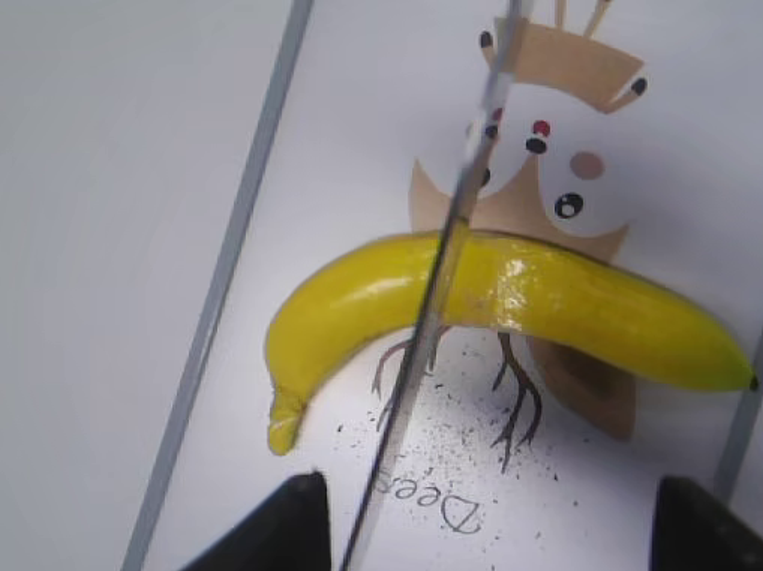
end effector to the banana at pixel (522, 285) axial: 151 millimeters.
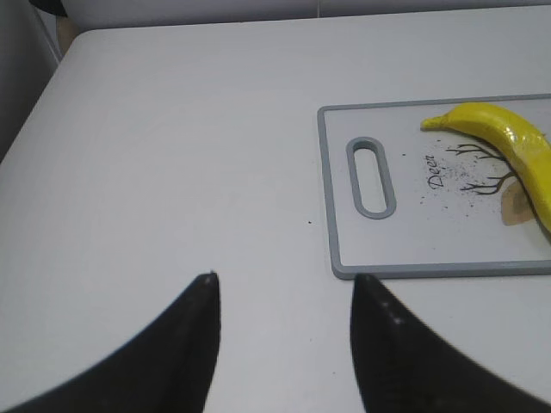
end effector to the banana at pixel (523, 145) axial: 300 millimeters.
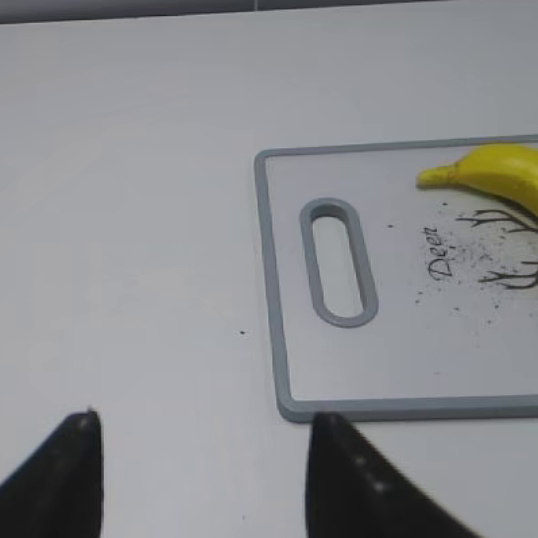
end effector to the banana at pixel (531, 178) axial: 327 millimeters.
